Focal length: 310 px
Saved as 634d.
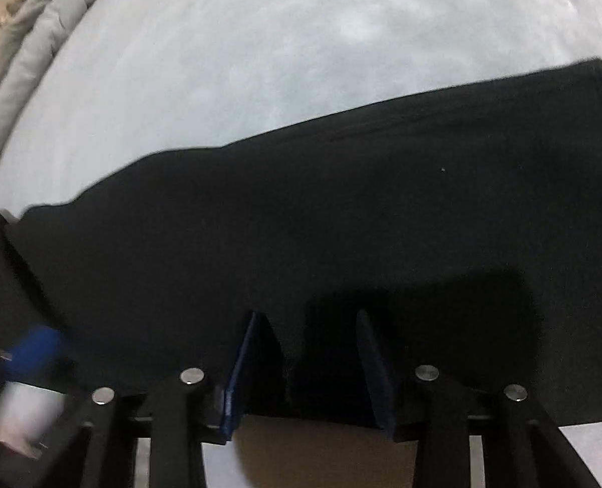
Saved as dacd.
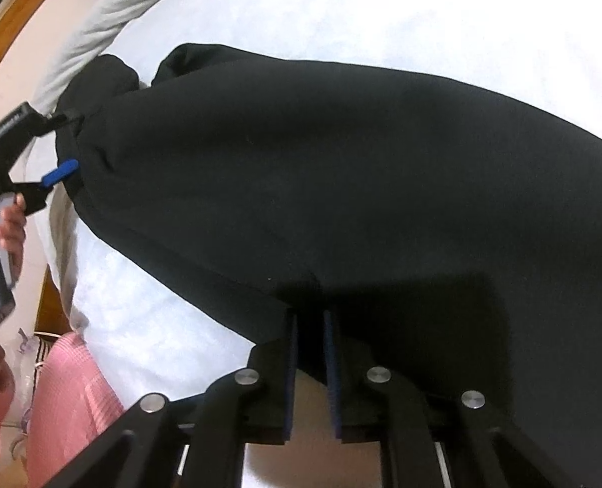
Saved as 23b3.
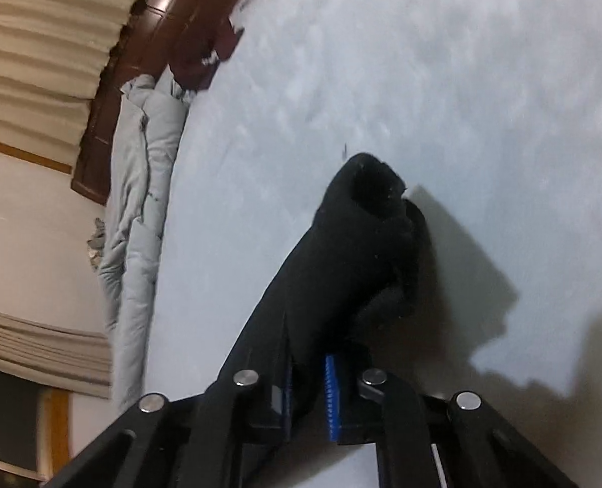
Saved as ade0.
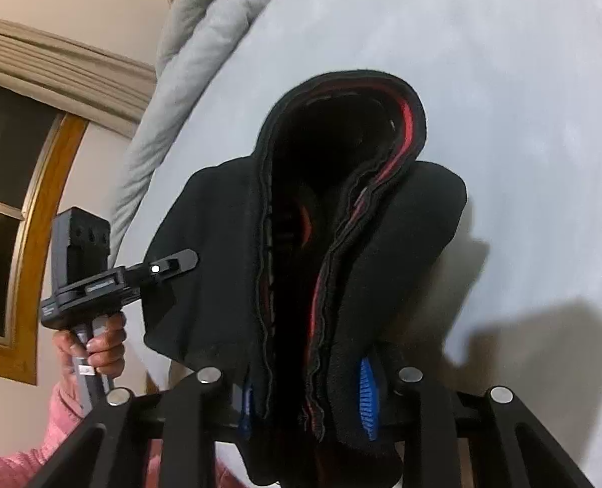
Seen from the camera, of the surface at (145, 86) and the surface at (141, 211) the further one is the surface at (145, 86).
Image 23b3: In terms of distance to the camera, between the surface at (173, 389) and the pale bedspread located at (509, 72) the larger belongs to the surface at (173, 389).
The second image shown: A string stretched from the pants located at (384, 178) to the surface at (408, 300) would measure 6 centimeters.
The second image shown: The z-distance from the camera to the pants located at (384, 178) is 13 centimeters.
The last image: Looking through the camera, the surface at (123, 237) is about 89 centimeters away.
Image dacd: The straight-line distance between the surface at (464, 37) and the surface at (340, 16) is 11 centimeters.
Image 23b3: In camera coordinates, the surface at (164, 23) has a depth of 126 centimeters.
